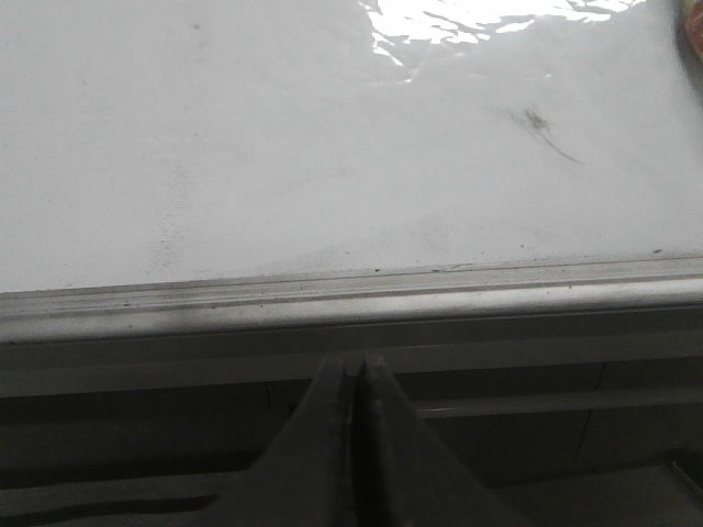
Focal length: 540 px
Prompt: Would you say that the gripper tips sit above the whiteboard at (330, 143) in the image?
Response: no

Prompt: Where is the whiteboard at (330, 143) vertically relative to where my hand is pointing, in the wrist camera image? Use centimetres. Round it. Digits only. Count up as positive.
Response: +3

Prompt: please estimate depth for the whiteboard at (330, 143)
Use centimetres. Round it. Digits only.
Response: 21

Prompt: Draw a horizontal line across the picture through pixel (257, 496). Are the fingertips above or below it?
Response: above

